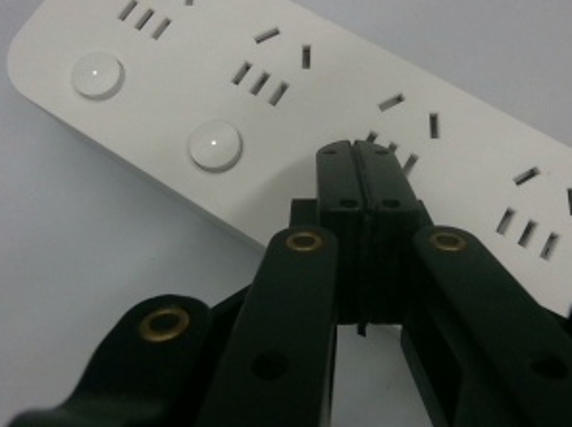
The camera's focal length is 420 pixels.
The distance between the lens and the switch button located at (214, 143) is 11.5 cm.
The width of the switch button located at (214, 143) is 1.4 cm.
